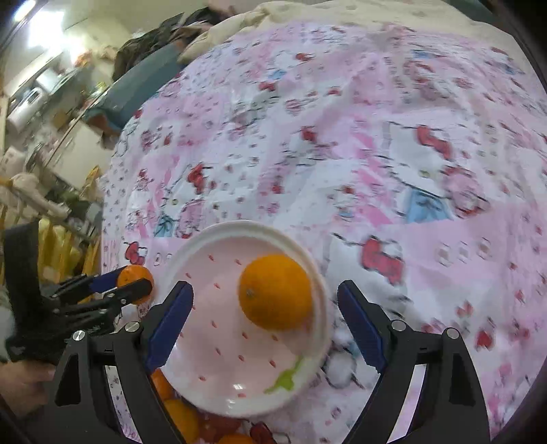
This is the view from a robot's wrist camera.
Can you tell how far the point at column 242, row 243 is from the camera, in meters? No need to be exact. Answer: The depth is 0.22 m.
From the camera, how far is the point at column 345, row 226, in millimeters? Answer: Depth: 185 mm.
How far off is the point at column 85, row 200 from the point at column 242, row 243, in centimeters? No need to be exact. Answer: approx 215 cm
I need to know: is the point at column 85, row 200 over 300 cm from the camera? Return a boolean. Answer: false
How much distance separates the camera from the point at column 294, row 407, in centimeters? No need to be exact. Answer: I'd estimate 13 cm.
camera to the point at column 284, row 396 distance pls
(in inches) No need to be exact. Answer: 5 in, roughly.
